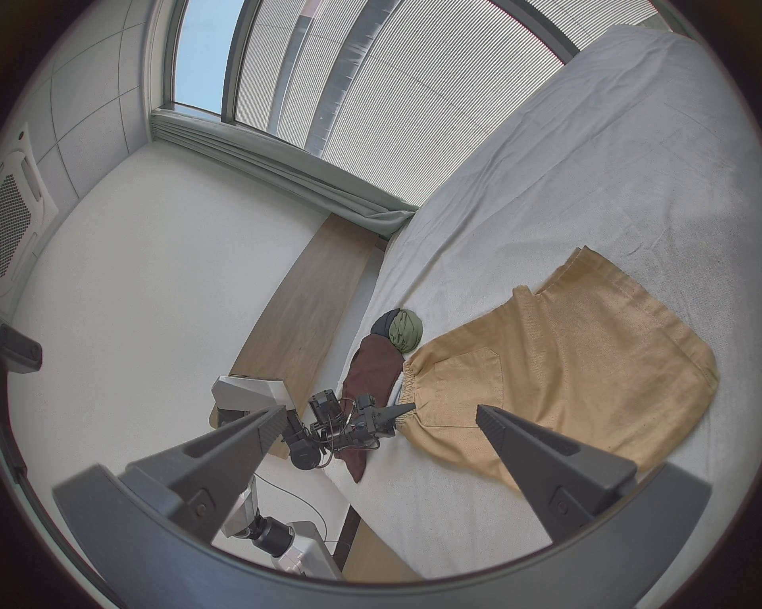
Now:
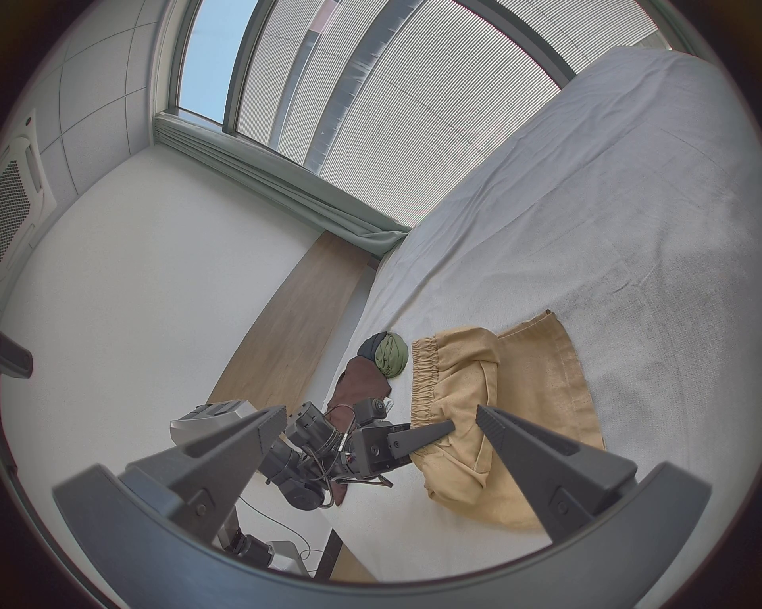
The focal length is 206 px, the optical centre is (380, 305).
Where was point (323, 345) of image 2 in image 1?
[335, 327]
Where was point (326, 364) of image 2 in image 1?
[338, 345]
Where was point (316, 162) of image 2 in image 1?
[316, 148]
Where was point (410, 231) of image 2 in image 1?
[417, 210]
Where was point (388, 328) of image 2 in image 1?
[401, 305]
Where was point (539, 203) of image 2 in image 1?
[549, 174]
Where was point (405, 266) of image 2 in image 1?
[415, 244]
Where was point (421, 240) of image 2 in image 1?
[429, 217]
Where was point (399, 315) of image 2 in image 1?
[412, 291]
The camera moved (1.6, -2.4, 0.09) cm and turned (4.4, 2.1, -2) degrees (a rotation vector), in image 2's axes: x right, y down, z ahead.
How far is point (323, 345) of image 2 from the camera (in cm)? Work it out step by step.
Match in image 1: (335, 327)
Lens distortion: small
Without the rotation = (335, 327) rotated by (-4.4, -2.1, 2) degrees = (325, 342)
Parallax in y = 342 − 345 = -3 px, too small to triangulate
Depth ≈ 106.2 cm
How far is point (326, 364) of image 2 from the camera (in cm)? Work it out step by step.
Match in image 1: (338, 345)
Lens distortion: small
Without the rotation = (338, 345) rotated by (-4.4, -2.1, 2) degrees = (328, 360)
Parallax in y = 360 − 364 = -4 px, too small to triangulate
Depth ≈ 104.6 cm
